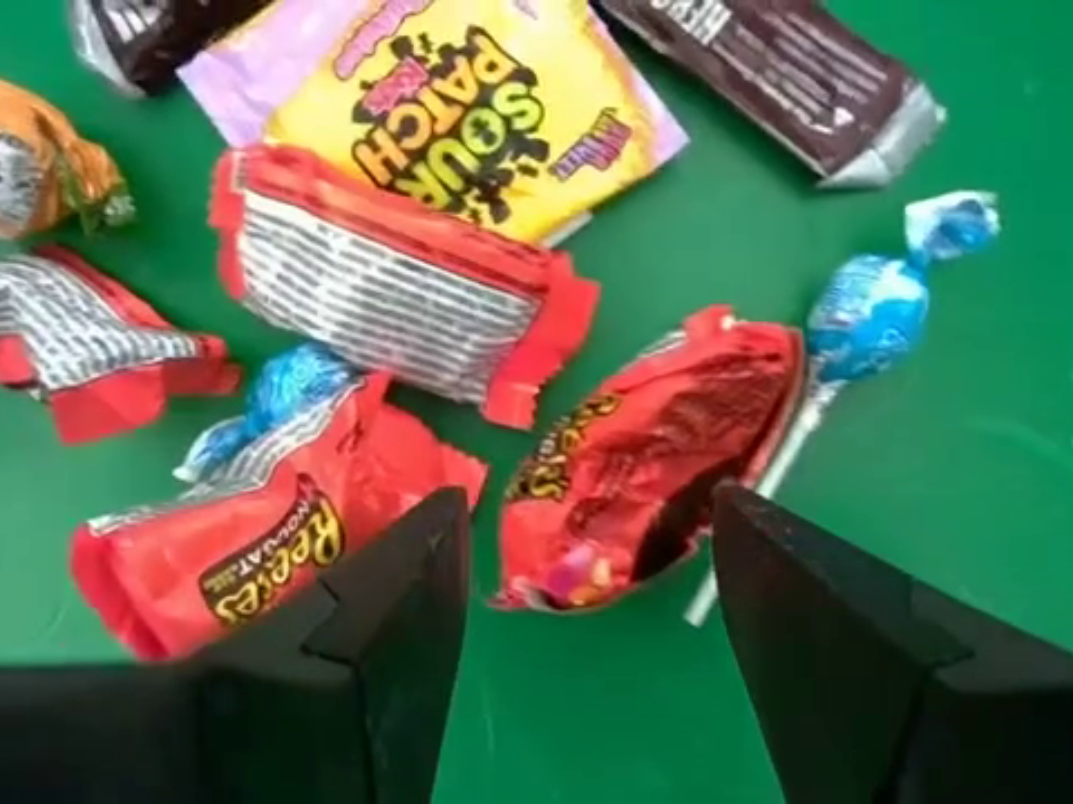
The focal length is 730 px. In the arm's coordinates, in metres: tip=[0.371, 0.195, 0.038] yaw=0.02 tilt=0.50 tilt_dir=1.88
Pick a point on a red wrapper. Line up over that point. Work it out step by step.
Red wrapper: pixel (651, 461)
Going straight down, the gripper lands at: (596, 523)
Offset right in the image ≈ 0.008 m
Offset up in the image ≈ 0.009 m
Image right, in the arm's axes = (cos(yaw), sin(yaw)) = (cos(0.02), sin(0.02)) = (1.000, 0.020)
Image up, in the arm's axes = (-sin(yaw), cos(yaw)) = (-0.020, 1.000)
Move = offset right × image right + offset up × image up = 0.008 × (1.000, 0.020) + 0.009 × (-0.020, 1.000) = (0.008, 0.009) m
New position = tip + move = (0.371, 0.195) + (0.008, 0.009) = (0.379, 0.204) m
Length of the move = √(0.008² + 0.009²) = 0.012 m
Already lined up (within 0.02 m)? 0.012 < 0.02, so yes
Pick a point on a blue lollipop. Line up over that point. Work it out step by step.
Blue lollipop: pixel (866, 311)
Going straight down, the gripper lands at: (596, 523)
Offset right in the image ≈ 0.047 m
Offset up in the image ≈ 0.036 m
Image right, in the arm's axes = (cos(yaw), sin(yaw)) = (cos(0.02), sin(0.02)) = (1.000, 0.020)
Image up, in the arm's axes = (-sin(yaw), cos(yaw)) = (-0.020, 1.000)
Move = offset right × image right + offset up × image up = 0.047 × (1.000, 0.020) + 0.036 × (-0.020, 1.000) = (0.046, 0.037) m
New position = tip + move = (0.371, 0.195) + (0.046, 0.037) = (0.417, 0.232) m
Length of the move = √(0.046² + 0.037²) = 0.059 m
Already lined up (within 0.02 m)? 0.059 ≥ 0.02, so no
